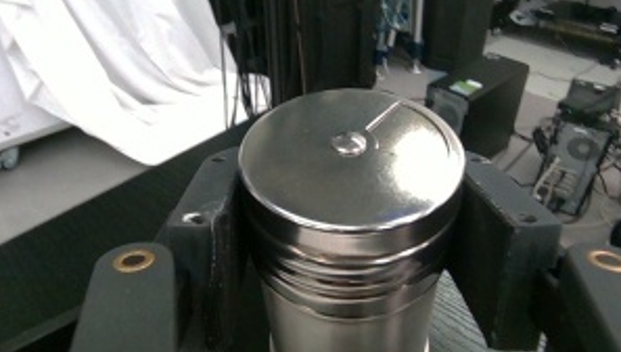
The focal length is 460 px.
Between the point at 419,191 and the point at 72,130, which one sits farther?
the point at 72,130

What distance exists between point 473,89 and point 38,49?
4.697ft

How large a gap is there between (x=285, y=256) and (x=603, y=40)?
2.867m

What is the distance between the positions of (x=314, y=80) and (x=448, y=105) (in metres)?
0.616

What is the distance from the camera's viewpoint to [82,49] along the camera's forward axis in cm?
153.0

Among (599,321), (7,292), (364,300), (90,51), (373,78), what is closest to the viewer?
(599,321)

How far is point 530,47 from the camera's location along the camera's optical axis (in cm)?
258.8

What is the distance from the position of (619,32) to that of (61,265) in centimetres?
283.3

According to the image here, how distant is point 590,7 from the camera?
2.580 meters

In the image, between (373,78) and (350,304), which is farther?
(373,78)

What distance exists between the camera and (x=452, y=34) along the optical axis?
7.260 ft

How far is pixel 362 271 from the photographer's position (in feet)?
0.244

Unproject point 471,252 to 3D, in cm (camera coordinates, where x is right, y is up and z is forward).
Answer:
(3.0, -1.4, 8.6)

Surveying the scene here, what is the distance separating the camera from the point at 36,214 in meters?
1.484

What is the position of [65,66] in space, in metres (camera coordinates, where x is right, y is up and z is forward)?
(-0.834, 0.374, 1.506)

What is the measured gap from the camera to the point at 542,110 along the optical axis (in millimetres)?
2043

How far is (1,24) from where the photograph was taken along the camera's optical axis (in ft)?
4.488

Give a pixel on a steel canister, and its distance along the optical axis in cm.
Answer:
(350, 242), 7.2 cm
